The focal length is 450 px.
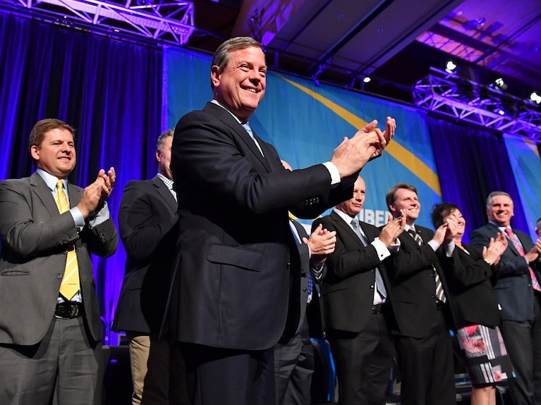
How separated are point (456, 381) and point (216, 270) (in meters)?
4.58

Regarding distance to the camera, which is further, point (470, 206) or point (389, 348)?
point (470, 206)

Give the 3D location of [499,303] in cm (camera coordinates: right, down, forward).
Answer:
(175, 77, 346)

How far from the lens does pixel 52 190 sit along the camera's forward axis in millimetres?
2023

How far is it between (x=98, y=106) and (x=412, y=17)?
147 inches

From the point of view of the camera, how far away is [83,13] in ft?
15.3

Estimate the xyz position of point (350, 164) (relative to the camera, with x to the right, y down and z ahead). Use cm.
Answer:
(22, -11, 125)

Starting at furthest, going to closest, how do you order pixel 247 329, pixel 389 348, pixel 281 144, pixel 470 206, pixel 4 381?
pixel 470 206
pixel 281 144
pixel 389 348
pixel 4 381
pixel 247 329

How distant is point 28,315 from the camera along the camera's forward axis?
165 centimetres

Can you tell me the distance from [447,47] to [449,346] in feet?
19.6

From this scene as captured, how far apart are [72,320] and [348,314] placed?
58.6 inches

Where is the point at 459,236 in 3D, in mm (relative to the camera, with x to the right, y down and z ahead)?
(1500, 269, 3589)

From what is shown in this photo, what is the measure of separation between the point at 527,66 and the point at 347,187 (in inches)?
323

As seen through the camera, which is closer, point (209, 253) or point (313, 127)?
point (209, 253)

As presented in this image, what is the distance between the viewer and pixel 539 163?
25.3 ft

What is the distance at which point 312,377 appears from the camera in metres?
3.93

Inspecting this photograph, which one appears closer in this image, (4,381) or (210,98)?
(4,381)

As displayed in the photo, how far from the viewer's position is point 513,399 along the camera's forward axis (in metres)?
3.10

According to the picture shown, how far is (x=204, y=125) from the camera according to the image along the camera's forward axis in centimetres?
122

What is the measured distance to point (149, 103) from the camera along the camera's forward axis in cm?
468

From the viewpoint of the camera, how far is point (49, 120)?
215 cm

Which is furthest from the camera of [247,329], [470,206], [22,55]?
[470,206]

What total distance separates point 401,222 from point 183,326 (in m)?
2.00
